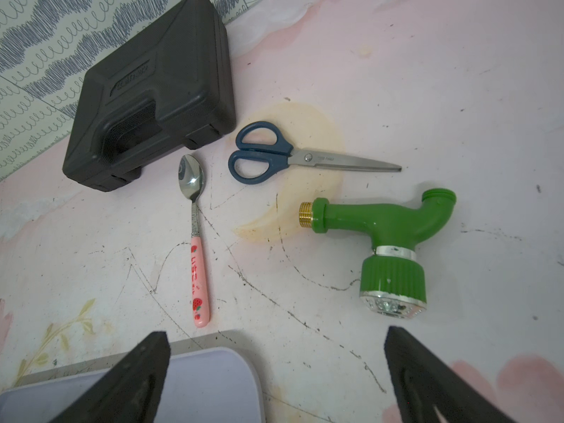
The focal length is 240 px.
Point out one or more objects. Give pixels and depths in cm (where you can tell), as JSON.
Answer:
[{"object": "yellowish ring stain", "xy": [334, 139]}, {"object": "green nozzle", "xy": [389, 233], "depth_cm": 16.3}]

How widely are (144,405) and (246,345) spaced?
0.129m

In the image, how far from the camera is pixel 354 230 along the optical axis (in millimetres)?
183

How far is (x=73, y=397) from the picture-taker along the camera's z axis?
254 millimetres

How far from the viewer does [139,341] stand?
24.4 centimetres

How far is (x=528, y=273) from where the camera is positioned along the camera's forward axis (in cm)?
15.0

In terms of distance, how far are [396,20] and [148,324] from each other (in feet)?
1.288

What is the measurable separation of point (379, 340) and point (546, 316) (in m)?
0.092

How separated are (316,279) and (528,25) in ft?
0.839

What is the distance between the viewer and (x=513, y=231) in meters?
0.159

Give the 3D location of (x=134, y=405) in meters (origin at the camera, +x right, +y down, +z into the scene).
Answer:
(-0.049, 0.060, 0.077)

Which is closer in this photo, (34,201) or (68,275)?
(68,275)

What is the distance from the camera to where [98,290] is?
0.291 m

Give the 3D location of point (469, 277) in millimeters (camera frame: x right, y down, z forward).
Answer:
(122, 40, 160)

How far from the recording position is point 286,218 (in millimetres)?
223

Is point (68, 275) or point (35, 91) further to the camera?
point (35, 91)

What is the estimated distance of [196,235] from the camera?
247 mm

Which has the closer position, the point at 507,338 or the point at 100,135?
the point at 507,338
